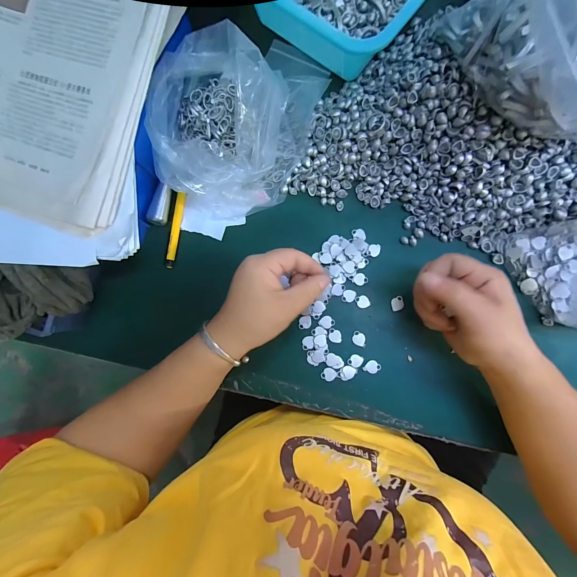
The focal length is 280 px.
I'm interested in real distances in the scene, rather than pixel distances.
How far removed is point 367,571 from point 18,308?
1.083 feet

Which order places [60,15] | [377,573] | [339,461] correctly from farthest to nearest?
[60,15] → [339,461] → [377,573]

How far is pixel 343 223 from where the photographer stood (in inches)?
12.38

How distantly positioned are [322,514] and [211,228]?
277 mm

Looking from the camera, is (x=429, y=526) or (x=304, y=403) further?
(x=304, y=403)

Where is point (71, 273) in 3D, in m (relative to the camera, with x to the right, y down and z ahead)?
(-0.197, -0.014, 0.251)

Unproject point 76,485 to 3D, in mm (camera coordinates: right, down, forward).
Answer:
(-129, 120, 169)

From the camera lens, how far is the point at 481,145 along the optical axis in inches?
10.60

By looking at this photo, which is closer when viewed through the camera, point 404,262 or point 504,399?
point 504,399

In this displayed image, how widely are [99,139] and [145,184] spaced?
82 mm

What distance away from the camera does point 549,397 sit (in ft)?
0.701

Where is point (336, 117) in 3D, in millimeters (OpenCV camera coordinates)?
(53, -188, 304)

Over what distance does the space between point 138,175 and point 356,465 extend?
1.103ft

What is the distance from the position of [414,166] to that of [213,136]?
8.44 inches

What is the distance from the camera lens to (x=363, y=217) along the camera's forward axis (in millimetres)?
313

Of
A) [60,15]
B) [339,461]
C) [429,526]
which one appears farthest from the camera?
[60,15]

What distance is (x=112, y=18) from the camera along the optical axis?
0.217 meters

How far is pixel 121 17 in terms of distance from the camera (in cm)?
21.5

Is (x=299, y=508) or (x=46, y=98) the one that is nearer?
(x=299, y=508)

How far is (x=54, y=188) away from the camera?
218 mm

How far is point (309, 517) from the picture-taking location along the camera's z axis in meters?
0.161

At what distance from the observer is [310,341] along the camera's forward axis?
0.302 m
